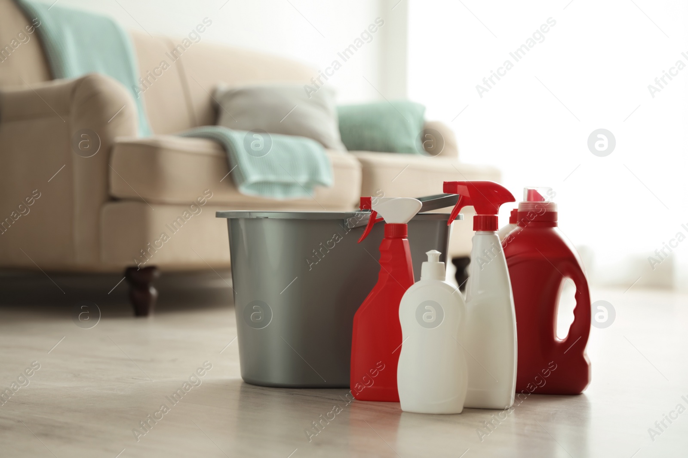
What's the grasp width for the small white bottle near (431, 343), in meters?
Answer:
0.07 m
How long would the cleaning supply near (488, 301) be if I held it up to a ruler, in meters?
Answer:
0.29 m
What's the actual width across the grey plastic bucket, in meters?
Answer:
0.33 m
How long is the red detergent bottle near (543, 296) at its longest point, in meters?
Answer:
0.28 m
